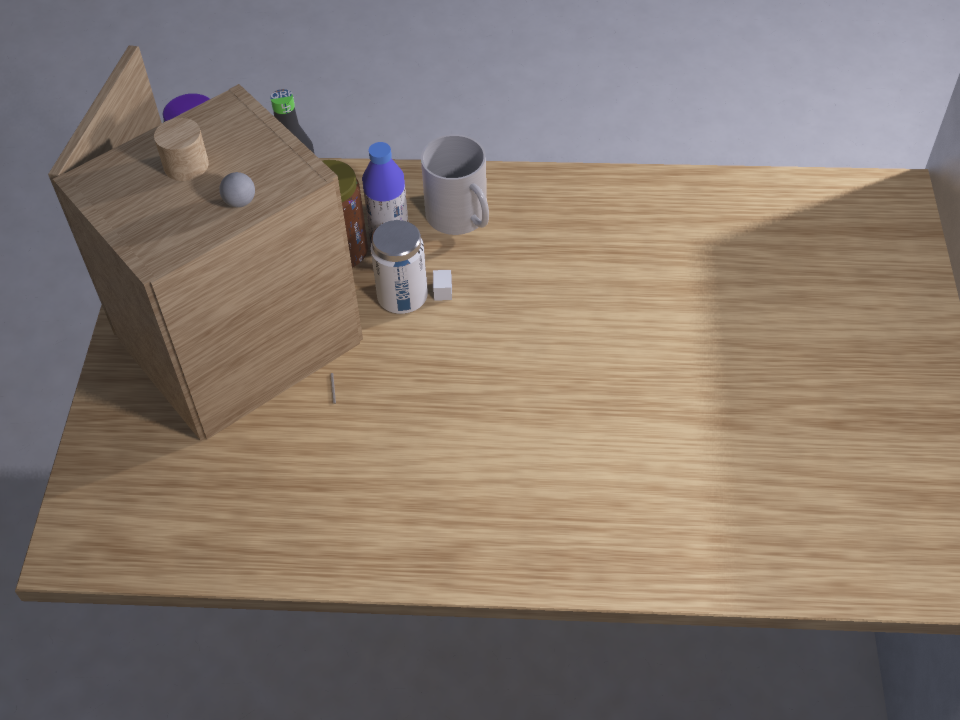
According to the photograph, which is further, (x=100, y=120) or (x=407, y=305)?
(x=407, y=305)

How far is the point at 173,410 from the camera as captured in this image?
1632 mm

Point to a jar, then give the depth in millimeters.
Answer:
(399, 266), 1638 millimeters

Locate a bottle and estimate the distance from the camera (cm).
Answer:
(383, 188), 169.5 cm

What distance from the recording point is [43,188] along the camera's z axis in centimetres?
278.1

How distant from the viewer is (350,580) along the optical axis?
1.477 meters

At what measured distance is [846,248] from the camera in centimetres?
177.8

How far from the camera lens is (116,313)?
1.600 m

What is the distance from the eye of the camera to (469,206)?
1.771 metres

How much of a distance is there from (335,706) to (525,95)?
1531 mm

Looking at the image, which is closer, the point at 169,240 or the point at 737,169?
the point at 169,240

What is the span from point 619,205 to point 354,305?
452mm

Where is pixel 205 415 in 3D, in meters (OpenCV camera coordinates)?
(-0.346, 0.070, 1.568)

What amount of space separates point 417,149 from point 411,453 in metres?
1.385

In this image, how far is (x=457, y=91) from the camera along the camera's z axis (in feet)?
9.672

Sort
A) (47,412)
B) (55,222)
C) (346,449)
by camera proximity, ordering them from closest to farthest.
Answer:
(346,449) < (47,412) < (55,222)

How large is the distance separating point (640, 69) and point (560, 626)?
1461 mm

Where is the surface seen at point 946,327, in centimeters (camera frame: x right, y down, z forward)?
(63.3, -4.4, 168.7)

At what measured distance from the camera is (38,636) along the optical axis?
2.126 m
